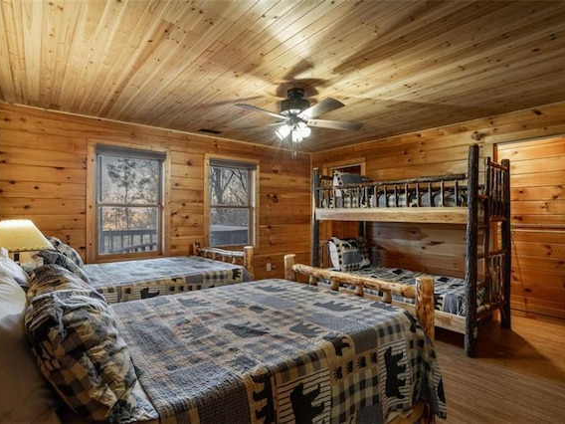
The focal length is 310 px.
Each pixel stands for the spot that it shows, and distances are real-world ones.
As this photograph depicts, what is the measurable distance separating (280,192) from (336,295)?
3353mm

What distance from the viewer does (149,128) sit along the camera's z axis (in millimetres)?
4199

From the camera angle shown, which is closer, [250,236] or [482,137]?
[482,137]

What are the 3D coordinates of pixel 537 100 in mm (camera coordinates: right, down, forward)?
(2559, -1121, 3046)

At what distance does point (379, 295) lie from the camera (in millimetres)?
3517

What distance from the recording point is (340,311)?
1843mm

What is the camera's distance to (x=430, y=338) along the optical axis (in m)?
1.79

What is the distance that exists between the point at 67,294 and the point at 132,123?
3406mm

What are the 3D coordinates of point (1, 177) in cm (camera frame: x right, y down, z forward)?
(-289, -35, 337)

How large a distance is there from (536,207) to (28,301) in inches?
200

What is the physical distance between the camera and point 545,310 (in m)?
3.77

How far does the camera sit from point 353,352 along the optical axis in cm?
141

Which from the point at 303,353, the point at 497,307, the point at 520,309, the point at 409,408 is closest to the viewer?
the point at 303,353

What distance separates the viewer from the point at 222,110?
11.5ft

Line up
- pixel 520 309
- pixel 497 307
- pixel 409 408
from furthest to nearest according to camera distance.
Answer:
pixel 520 309
pixel 497 307
pixel 409 408

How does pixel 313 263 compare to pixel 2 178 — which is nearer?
pixel 2 178

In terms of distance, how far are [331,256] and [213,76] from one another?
2.76 meters

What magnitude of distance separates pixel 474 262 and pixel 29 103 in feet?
15.5

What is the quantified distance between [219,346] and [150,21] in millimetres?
1858

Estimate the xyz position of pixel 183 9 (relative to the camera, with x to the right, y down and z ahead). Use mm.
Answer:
(-546, -1123, 1770)

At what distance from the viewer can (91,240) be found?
381 cm

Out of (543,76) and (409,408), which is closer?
(409,408)

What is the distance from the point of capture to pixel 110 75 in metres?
2.66
